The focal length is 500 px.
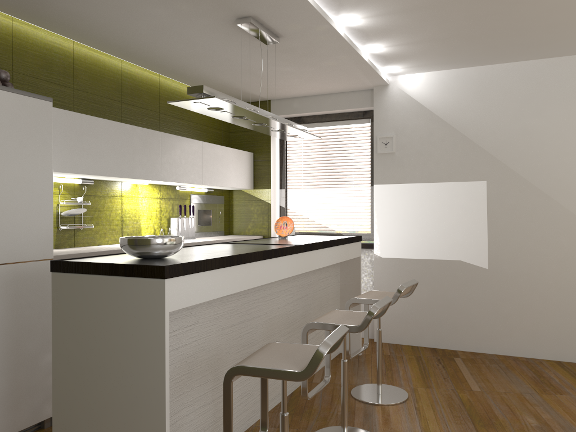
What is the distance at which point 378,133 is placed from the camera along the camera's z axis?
5.19 meters

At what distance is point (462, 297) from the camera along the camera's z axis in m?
4.86

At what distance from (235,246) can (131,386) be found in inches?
54.0

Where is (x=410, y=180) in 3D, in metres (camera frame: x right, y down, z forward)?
(1.25, -0.36, 5.06)

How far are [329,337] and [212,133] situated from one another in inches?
162

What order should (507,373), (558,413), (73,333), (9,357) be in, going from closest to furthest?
(73,333) → (9,357) → (558,413) → (507,373)

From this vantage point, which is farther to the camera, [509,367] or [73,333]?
[509,367]

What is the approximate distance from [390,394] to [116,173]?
2.66 m

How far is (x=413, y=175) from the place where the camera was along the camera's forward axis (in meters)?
5.04

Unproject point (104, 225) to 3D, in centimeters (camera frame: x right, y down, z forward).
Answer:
(-154, 8, 419)

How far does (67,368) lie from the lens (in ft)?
7.51

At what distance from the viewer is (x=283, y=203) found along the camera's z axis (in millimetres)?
5932

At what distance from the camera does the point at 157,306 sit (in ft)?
6.81

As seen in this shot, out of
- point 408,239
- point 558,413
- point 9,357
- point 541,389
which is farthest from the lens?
point 408,239

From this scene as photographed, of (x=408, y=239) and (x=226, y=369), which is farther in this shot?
(x=408, y=239)

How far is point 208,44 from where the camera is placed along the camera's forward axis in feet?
12.8

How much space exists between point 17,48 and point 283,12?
1862 mm

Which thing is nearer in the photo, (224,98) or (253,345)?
(224,98)

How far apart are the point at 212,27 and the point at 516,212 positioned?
318 cm

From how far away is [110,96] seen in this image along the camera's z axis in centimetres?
425

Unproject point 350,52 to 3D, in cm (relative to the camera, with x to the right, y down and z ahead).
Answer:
(51, -134, 410)

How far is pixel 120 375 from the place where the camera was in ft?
7.08

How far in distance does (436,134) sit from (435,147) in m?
0.12
